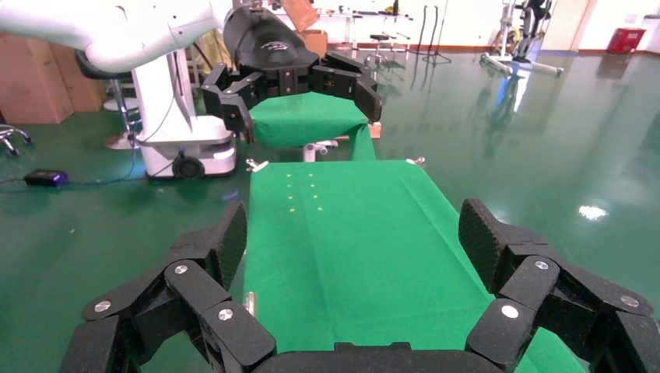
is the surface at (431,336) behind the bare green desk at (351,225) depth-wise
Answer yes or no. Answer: No
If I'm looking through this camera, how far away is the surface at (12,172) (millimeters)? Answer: Approx. 2124 mm
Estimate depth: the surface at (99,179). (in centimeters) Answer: Approx. 207.0 cm
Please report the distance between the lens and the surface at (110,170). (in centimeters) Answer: Approx. 215.2 cm
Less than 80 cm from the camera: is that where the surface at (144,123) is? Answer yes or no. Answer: No
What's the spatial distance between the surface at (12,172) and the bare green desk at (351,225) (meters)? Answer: Approx. 2.419 m
